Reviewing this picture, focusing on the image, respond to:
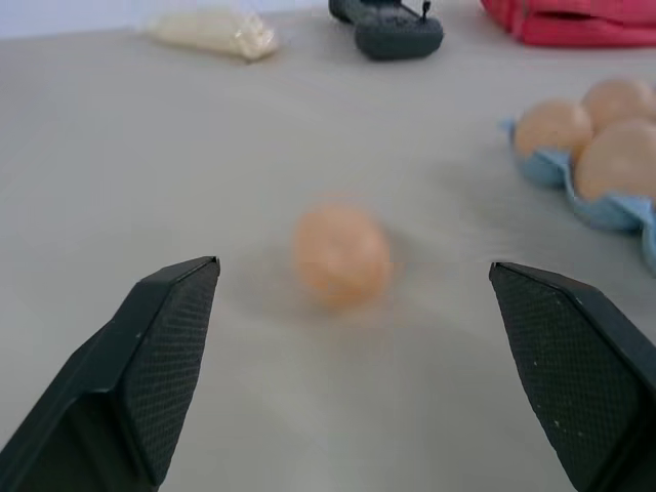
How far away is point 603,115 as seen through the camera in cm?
21.4

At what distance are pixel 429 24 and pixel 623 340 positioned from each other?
43.8 centimetres

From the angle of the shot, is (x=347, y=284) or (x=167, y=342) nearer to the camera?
(x=167, y=342)

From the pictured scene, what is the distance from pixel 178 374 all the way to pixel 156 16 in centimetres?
55.6

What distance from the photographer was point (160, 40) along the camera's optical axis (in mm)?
491

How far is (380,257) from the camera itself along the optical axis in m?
0.161

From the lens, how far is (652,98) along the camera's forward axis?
0.206m

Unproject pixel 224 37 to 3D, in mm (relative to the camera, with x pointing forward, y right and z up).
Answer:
(432, -111, 227)

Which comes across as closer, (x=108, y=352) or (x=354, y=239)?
(x=108, y=352)

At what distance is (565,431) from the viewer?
2.79 inches

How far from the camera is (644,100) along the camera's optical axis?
20.7 centimetres

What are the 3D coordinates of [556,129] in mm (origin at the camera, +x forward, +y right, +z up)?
(201, 115, 60)

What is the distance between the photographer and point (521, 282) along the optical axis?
8.8cm

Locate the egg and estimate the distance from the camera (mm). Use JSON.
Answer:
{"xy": [340, 255], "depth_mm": 156}

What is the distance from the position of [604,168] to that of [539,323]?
13.8 cm

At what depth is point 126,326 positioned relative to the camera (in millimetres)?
64

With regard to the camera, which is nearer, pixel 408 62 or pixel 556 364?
pixel 556 364

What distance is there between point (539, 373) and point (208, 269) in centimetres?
7.4
